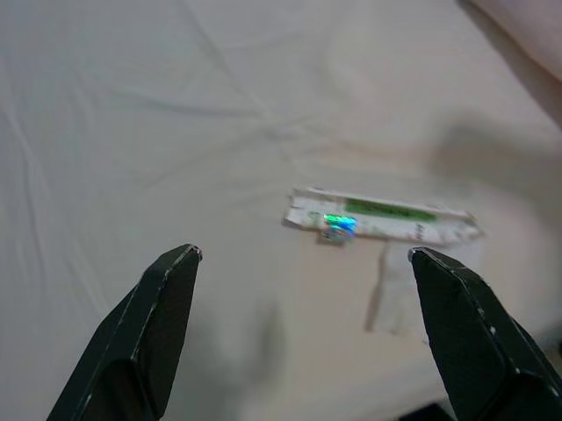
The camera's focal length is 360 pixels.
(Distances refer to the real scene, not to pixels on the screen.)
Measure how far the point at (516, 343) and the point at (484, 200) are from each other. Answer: 241 mm
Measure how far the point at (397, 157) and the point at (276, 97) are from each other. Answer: 138 mm
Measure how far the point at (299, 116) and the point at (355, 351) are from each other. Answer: 217 mm
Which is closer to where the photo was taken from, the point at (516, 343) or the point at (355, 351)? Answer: The point at (516, 343)
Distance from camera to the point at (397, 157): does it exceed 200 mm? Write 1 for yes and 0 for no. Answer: 1
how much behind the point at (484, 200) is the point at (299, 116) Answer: 70 mm
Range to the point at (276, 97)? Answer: 365 mm
